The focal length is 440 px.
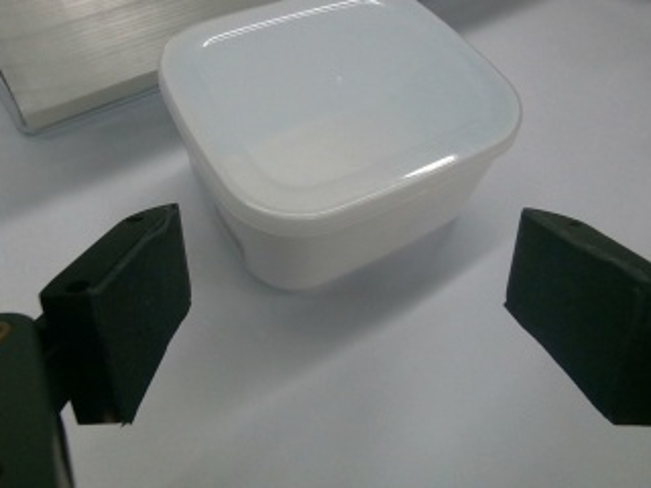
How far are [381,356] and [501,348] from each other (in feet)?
0.17

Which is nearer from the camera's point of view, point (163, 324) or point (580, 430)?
point (163, 324)

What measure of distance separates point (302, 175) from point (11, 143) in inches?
6.86

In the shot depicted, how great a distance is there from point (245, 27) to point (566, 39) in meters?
0.24

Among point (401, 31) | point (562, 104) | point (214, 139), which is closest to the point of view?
point (214, 139)

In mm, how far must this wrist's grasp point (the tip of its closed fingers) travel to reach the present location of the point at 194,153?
76

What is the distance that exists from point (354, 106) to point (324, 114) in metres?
0.01

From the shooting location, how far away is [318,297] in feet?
0.62

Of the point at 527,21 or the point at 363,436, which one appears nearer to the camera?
the point at 363,436

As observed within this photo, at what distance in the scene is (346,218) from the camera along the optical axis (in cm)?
14.2

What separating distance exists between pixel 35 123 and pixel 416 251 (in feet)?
0.66

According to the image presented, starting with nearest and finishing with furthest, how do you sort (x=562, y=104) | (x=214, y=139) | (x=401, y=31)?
(x=214, y=139) → (x=401, y=31) → (x=562, y=104)

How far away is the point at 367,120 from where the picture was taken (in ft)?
0.52

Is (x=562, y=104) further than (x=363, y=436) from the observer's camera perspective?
Yes

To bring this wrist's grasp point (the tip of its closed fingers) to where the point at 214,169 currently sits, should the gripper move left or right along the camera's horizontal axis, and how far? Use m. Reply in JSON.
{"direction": "left", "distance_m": 0.045}

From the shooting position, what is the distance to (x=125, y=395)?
3.03 inches

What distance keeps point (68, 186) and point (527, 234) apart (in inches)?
8.07

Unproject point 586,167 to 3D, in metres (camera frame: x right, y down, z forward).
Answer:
(0.144, -0.042, 0.243)

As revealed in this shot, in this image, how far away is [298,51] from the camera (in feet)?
0.58

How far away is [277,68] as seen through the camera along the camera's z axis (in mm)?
170

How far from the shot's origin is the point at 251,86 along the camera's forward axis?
0.16 m

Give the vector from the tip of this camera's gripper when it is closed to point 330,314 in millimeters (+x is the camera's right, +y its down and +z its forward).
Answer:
(-6, 23, 74)

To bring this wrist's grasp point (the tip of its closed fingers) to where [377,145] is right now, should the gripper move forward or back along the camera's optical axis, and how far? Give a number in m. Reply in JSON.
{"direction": "forward", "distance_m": 0.041}

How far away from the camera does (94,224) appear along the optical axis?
200mm

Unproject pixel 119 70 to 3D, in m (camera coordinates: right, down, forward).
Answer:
(-0.112, -0.095, 0.236)

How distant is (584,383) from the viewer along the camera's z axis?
85mm

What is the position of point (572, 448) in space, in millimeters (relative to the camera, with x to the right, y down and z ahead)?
(92, 77, 165)
